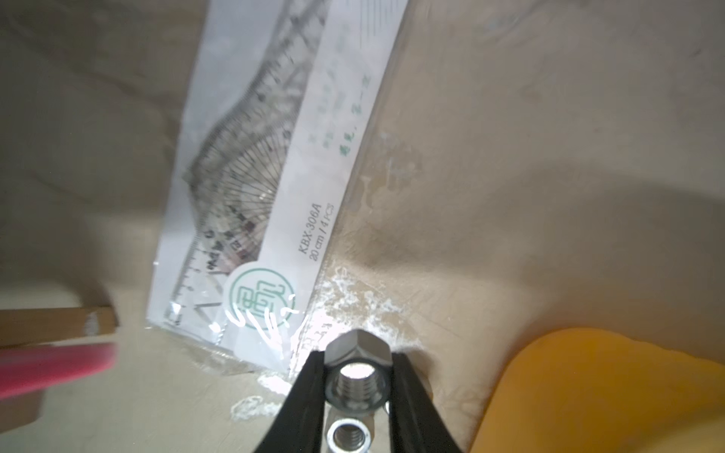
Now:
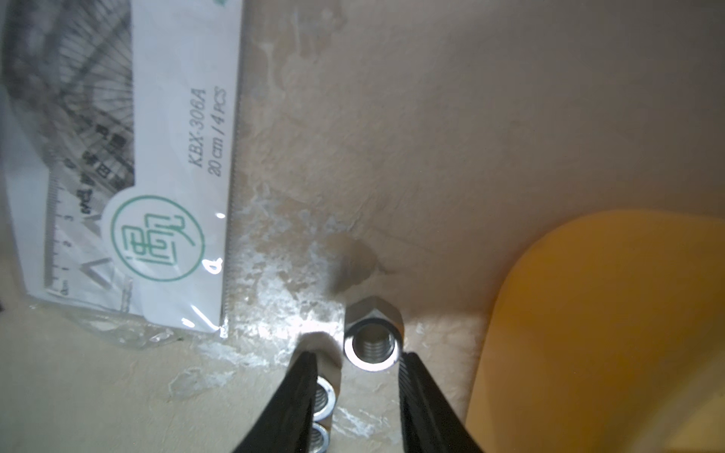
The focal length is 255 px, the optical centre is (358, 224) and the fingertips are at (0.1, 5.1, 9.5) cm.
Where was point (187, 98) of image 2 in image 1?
[309, 209]
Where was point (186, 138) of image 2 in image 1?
[301, 234]
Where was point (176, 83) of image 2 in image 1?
[304, 198]
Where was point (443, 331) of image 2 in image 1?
[459, 399]
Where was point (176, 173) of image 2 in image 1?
[288, 257]
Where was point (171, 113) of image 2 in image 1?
[295, 217]
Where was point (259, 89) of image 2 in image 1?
[354, 204]
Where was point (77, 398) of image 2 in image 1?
[154, 405]
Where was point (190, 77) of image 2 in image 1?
[313, 196]
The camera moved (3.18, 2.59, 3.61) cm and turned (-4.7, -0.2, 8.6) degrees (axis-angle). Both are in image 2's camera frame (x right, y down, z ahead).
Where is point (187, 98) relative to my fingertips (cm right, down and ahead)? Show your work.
Match in image 1: (309, 209)
Lens distortion: small
Without the rotation = (309, 209) rotated by (4.7, 0.2, -8.6) degrees = (306, 195)
Parallax in x = 306 - 187 = 119 px
Pixels from centre = 306 - 358 = -52 px
Depth = (focal length * move right - pixels from centre * move ahead) / parallax = (255 * 3.18 - (-52) * 3.61) / 119 = (810.9 - (-187.72)) / 119 = 998.62 / 119 = 8.4 cm
Right of the camera ~ -5.6 cm
Down from the camera ~ -3.9 cm
Offset = (right, down, depth) - fingertips = (-5.6, -3.9, 8.4) - (0.1, 5.1, 9.5) = (-5.7, -9.0, -1.1) cm
Between the fingers? no
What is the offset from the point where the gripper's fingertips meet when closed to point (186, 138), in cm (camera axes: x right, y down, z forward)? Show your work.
Match in image 1: (301, 234)
Lens distortion: small
Without the rotation = (301, 234) rotated by (4.7, 0.2, -8.6) degrees = (303, 221)
Parallax in x = 303 - 186 = 117 px
Pixels from centre = 303 - 358 = -55 px
Depth = (focal length * move right - pixels from centre * move ahead) / parallax = (255 * 3.18 - (-55) * 3.61) / 117 = (810.9 - (-198.55)) / 117 = 1009.45 / 117 = 8.6 cm
Right of the camera ~ -5.8 cm
Down from the camera ~ -2.7 cm
Offset = (right, down, depth) - fingertips = (-5.8, -2.7, 8.6) - (0.1, 5.1, 9.5) = (-5.9, -7.8, -0.9) cm
Between the fingers? no
